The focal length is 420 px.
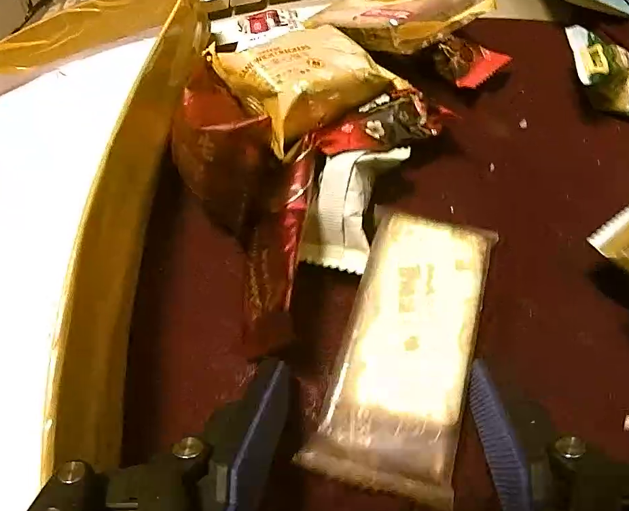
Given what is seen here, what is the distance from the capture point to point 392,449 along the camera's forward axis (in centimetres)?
10.2

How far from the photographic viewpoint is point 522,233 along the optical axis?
142 millimetres

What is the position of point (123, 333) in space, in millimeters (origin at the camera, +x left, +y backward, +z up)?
(66, -132, -26)

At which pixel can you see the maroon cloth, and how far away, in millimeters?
[549, 166], 157 millimeters

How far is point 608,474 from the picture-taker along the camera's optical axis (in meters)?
0.058

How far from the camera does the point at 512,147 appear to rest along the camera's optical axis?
0.164 meters

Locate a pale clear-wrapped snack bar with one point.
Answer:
(406, 342)

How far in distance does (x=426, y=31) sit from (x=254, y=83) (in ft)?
0.271

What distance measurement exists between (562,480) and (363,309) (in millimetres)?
74

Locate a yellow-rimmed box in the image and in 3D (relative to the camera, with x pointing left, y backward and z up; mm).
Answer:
(114,220), at (68, -130, 12)

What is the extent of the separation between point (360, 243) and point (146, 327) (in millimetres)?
82

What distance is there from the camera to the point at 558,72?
191mm

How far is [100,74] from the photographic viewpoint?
0.760 ft

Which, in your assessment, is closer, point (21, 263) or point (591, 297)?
point (591, 297)

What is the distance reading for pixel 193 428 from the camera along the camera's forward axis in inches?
4.83

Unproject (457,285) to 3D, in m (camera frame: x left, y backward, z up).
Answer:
(-0.044, -0.124, -0.009)

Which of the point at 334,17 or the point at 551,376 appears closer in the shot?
the point at 551,376

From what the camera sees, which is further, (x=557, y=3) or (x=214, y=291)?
(x=557, y=3)

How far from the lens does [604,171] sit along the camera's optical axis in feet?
0.500
